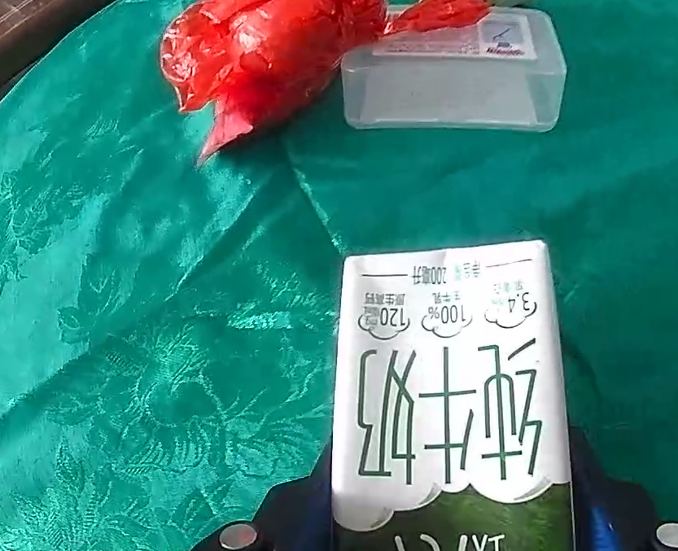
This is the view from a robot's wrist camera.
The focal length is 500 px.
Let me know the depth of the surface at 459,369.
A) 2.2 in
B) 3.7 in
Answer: B
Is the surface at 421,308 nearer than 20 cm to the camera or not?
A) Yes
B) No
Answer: A
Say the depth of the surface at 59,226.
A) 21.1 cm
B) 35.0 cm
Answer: A
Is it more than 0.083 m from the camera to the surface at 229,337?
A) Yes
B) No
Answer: A
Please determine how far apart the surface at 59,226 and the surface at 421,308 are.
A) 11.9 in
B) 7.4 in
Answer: B
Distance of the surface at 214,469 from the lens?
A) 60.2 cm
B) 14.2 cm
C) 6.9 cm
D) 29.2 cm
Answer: B
